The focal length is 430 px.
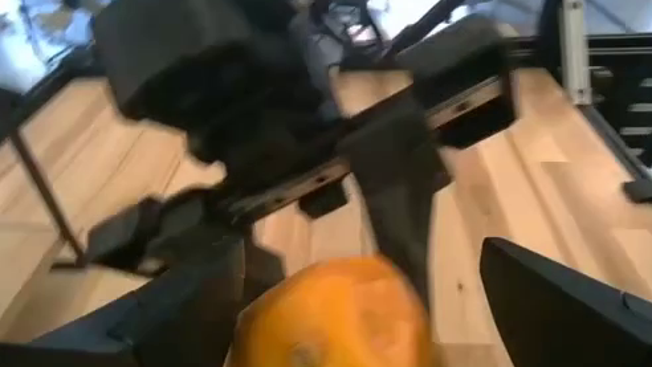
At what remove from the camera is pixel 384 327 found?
9.9 centimetres

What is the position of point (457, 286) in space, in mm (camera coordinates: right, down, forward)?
(107, 84, 346)

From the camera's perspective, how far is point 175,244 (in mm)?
168

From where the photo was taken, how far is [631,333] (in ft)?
0.199

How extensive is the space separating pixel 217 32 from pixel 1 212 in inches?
17.61

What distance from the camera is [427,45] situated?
5.90 inches

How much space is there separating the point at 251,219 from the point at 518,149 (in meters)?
0.399

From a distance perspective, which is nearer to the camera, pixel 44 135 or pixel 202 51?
pixel 202 51

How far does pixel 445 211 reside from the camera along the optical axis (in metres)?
0.415

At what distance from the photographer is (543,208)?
41.0 cm

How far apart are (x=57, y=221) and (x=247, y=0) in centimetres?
29.6

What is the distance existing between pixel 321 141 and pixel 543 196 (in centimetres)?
34.0

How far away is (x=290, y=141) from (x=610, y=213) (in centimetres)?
37.2

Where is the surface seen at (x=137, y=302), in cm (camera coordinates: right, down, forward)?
(-3.0, 1.9, 6.9)

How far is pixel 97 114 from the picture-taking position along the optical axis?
598 mm

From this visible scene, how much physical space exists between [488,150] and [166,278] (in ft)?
1.531

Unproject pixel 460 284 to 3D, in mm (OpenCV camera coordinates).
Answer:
(109, 82, 347)

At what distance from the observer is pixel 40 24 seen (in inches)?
119.53

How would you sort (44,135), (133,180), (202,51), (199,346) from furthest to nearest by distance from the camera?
(44,135) → (133,180) → (202,51) → (199,346)

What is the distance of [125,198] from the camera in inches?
17.81

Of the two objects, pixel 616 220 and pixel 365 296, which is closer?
pixel 365 296

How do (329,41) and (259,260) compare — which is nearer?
(259,260)

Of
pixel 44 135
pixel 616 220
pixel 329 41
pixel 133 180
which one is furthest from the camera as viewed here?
pixel 329 41
